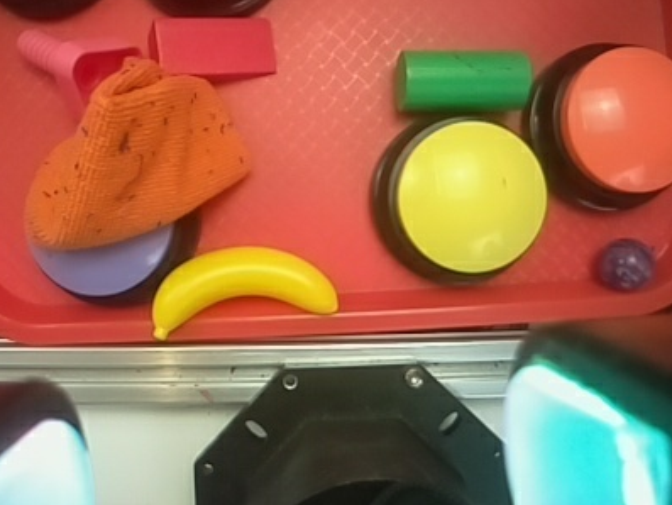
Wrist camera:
> Next, the distance between the yellow button near [471, 192] and the green cylinder near [468, 80].
(a) 20 cm (b) 39 cm (c) 5 cm (d) 10 cm
(c) 5 cm
> Depth reading at the green cylinder near [468, 80]?
(a) 4 cm (b) 26 cm (c) 8 cm (d) 14 cm
(b) 26 cm
> Checking: how far is the yellow button near [471, 192] from my camera right now?
(a) 12 cm (b) 6 cm (c) 25 cm (d) 3 cm
(c) 25 cm
> How far away from the viewer does pixel [654, 180] sit?
(a) 53 cm (b) 106 cm (c) 213 cm (d) 26 cm
(d) 26 cm
